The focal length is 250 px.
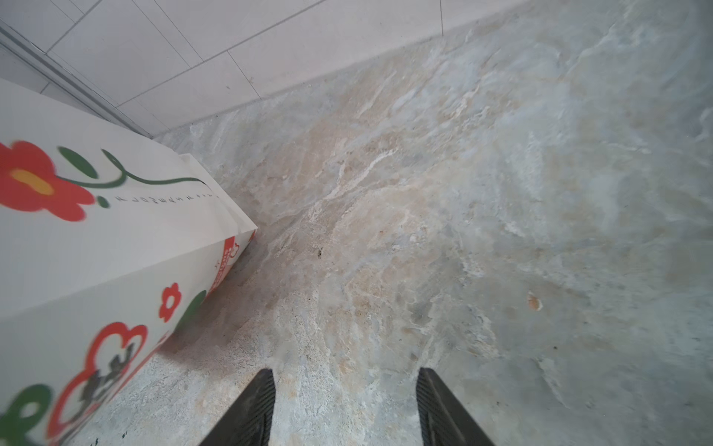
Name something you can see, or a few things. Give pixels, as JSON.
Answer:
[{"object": "bag", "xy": [97, 248]}]

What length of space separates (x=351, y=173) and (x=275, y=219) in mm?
105

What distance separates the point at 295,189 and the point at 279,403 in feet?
0.692

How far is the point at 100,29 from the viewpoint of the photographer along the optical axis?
1.413ft

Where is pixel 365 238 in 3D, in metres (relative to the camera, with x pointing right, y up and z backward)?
(0.020, 0.001, -0.238)

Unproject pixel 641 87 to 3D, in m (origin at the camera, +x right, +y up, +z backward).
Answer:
(0.225, 0.109, -0.190)

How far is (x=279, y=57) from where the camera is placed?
41.5cm

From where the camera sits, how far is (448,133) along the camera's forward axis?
0.809ft

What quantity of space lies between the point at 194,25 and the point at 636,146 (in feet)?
1.826

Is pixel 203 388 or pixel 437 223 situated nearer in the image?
pixel 437 223

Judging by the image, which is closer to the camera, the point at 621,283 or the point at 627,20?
the point at 621,283

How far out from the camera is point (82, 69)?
1.671 ft

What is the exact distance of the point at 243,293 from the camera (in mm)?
276

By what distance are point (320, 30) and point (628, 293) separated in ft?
1.428

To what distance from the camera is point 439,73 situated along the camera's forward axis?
286 mm

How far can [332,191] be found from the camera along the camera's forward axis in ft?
0.923

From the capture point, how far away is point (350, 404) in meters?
0.186

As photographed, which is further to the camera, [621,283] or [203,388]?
[203,388]
